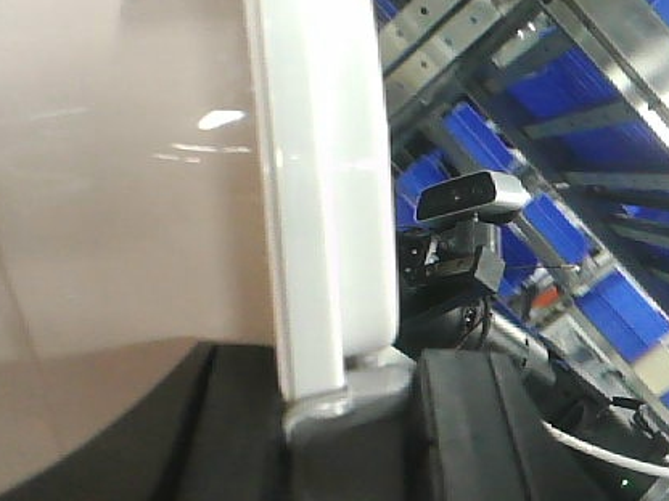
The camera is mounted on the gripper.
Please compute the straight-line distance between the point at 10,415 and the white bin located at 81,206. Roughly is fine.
34 mm
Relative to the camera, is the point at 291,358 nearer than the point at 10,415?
yes
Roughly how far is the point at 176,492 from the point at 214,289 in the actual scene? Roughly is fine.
39 mm
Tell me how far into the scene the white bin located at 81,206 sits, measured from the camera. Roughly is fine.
113 mm
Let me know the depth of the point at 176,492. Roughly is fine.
79 mm
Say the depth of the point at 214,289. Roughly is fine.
114 mm
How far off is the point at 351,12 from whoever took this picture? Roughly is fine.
98 mm
